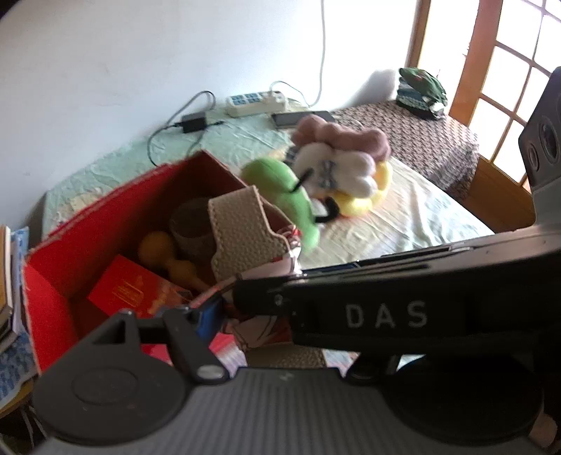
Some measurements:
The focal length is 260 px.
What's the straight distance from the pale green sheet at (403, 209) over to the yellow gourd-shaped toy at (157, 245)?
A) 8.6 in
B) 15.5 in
B
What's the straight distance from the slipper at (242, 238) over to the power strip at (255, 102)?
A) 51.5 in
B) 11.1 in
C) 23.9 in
C
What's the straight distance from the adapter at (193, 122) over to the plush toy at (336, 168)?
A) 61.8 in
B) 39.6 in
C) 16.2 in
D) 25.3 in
C
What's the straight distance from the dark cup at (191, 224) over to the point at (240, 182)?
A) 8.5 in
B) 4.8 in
B
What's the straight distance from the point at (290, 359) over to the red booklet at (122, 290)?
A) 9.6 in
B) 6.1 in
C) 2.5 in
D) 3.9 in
A
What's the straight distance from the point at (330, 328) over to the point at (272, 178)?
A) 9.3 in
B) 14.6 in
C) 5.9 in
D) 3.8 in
A
